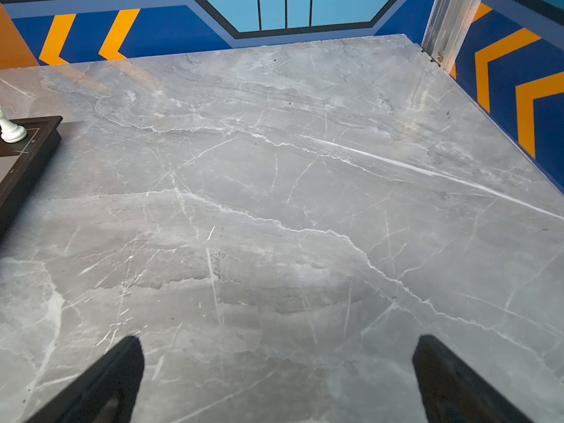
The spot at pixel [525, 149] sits 32 cm from the camera.
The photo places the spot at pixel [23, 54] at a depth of 37 cm.
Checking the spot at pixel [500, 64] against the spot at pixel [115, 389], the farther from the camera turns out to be the spot at pixel [500, 64].
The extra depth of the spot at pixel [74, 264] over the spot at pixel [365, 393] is 4 cm.
